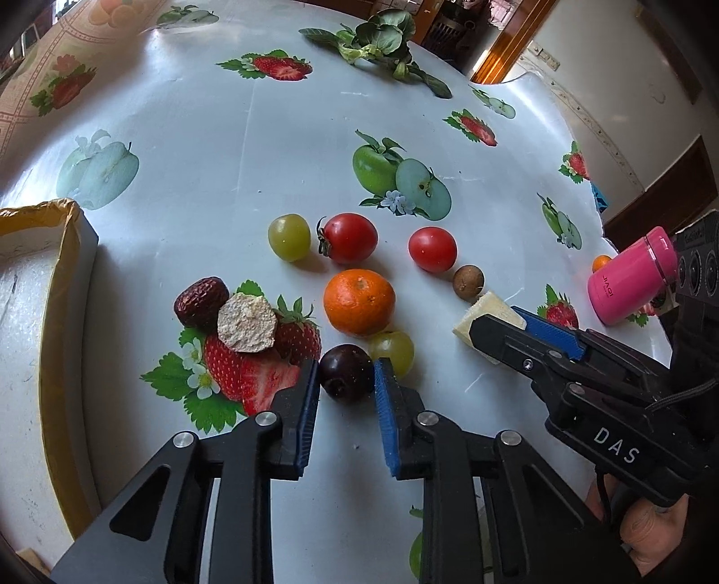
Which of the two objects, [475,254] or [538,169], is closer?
[475,254]

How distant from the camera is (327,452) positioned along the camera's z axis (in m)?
0.120

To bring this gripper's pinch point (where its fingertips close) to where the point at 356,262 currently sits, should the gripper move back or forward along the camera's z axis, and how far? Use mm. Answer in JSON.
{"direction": "forward", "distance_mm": 28}

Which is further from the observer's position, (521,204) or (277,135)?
(521,204)

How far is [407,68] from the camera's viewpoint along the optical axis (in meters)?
0.269

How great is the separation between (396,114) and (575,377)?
0.884ft

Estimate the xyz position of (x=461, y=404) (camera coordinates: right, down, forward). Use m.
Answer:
(0.069, 0.066, 0.147)

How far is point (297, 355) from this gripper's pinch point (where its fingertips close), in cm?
2.6

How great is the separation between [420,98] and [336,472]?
0.371 metres

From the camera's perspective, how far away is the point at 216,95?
168mm

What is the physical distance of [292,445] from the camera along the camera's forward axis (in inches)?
2.76

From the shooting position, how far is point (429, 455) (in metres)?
0.066

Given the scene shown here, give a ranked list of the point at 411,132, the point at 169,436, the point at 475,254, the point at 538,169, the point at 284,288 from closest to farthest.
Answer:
the point at 169,436 → the point at 284,288 → the point at 475,254 → the point at 411,132 → the point at 538,169

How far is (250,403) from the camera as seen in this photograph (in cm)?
12.1

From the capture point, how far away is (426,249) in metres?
0.168

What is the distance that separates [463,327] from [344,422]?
0.081 metres

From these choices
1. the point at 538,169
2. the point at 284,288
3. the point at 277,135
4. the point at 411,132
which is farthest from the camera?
the point at 538,169

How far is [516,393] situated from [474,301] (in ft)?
0.243

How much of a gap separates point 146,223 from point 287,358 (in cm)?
12.2

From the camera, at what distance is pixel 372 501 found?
112mm

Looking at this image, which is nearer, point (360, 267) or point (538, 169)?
point (360, 267)

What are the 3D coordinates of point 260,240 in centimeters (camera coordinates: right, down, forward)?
(-5.0, -3.2, 15.6)

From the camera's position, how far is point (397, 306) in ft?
0.542

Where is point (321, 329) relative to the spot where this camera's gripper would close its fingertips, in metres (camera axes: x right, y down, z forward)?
(-0.013, -0.016, 0.017)

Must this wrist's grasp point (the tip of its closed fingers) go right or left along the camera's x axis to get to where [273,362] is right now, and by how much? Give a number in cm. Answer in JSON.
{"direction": "left", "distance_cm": 3.6}

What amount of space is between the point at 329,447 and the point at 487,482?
0.265 ft

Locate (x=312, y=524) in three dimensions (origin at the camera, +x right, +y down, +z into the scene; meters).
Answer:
(-0.017, 0.112, 0.100)
